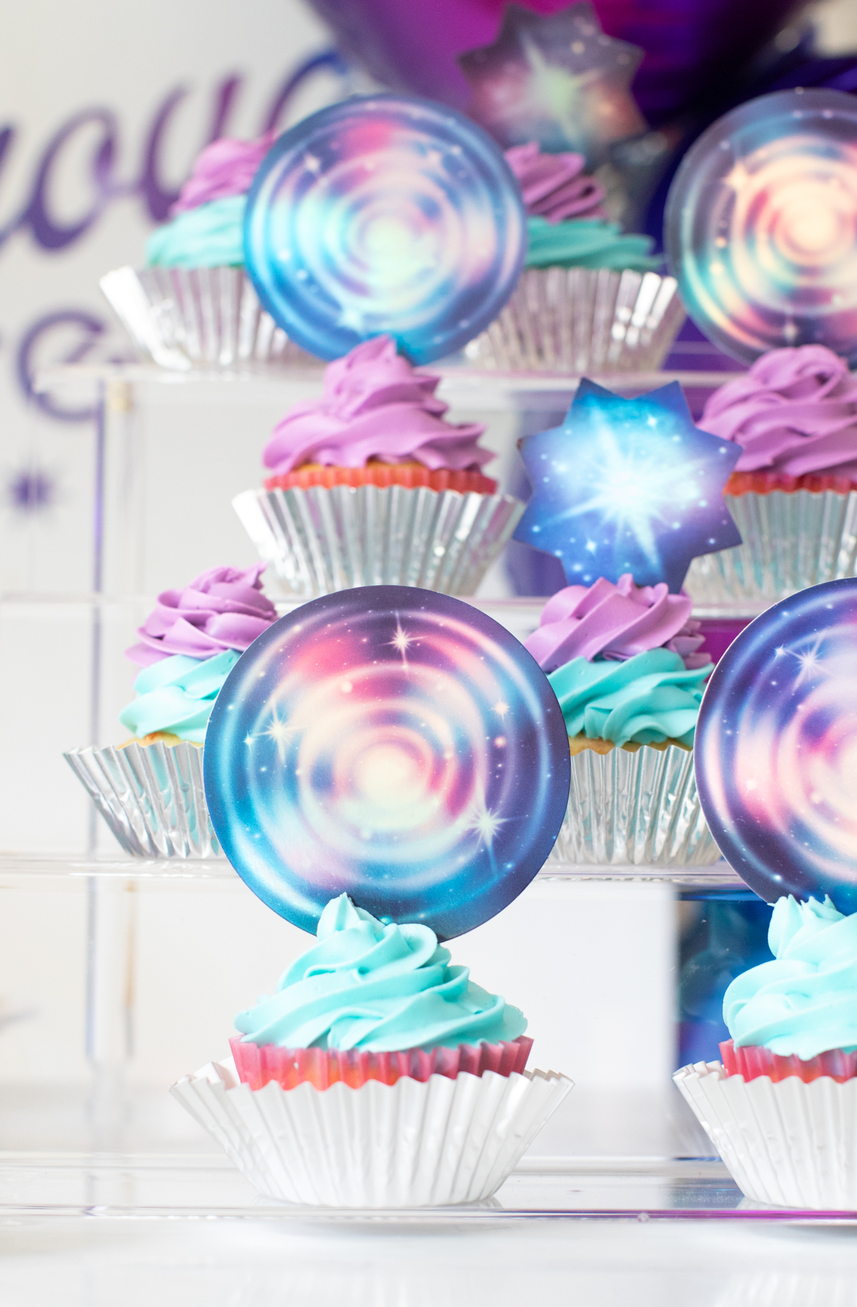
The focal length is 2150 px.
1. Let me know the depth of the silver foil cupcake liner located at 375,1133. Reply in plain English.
17.8 in or so.
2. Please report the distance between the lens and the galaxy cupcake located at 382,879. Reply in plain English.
The depth is 18.9 in.
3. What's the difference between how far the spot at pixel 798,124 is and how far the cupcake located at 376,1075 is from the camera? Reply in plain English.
The gap is 8.9 in.
